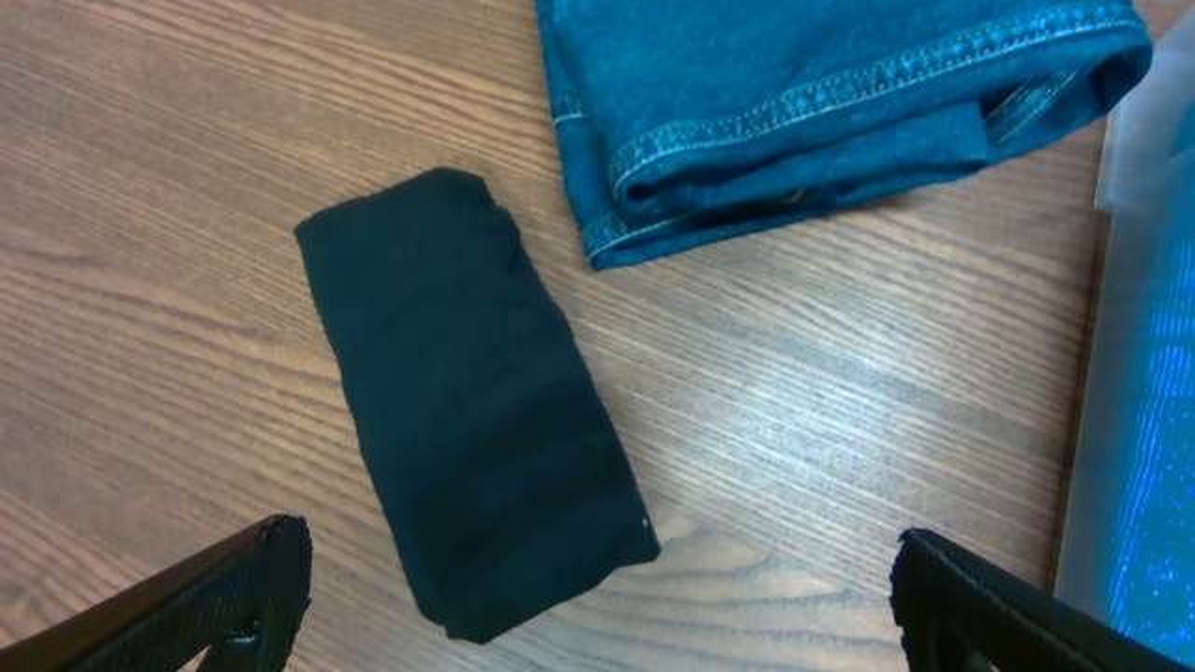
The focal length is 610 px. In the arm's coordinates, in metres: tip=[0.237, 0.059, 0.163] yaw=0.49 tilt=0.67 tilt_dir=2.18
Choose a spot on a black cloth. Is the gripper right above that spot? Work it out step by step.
Black cloth: at (492, 448)
Spot straight below the gripper: (630, 499)
Gap right in the image ≈ -0.054 m
Gap up in the image ≈ 0.018 m
Image right, in the arm's axes = (cos(yaw), sin(yaw)) = (cos(0.49), sin(0.49)) = (0.882, 0.471)
Image up, in the arm's axes = (-sin(yaw), cos(yaw)) = (-0.471, 0.882)
Move = gap right * image right + gap up * image up = -0.054 * (0.882, 0.471) + 0.018 * (-0.471, 0.882) = (-0.056, -0.010) m
Target = tip + move = (0.237, 0.059) + (-0.056, -0.010) = (0.181, 0.049) m
Length of the move = sqrt((-0.056)^2 + (-0.010)^2) = 0.057 m
Lined up (within 0.02 m)? 0.057 >= 0.02, so no
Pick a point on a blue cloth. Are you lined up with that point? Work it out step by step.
Blue cloth: at (753, 112)
Spot straight below the gripper: (630, 499)
Gap right in the image ≈ 0.046 m
Gap up in the image ≈ 0.135 m
Image right, in the arm's axes = (cos(yaw), sin(yaw)) = (cos(0.49), sin(0.49)) = (0.882, 0.471)
Image up, in the arm's axes = (-sin(yaw), cos(yaw)) = (-0.471, 0.882)
Move = gap right * image right + gap up * image up = 0.046 * (0.882, 0.471) + 0.135 * (-0.471, 0.882) = (-0.023, 0.141) m
Target = tip + move = (0.237, 0.059) + (-0.023, 0.141) = (0.214, 0.200) m
Length of the move = sqrt((-0.023)^2 + 0.141^2) = 0.143 m
Lined up (within 0.02 m)? 0.143 >= 0.02, so no
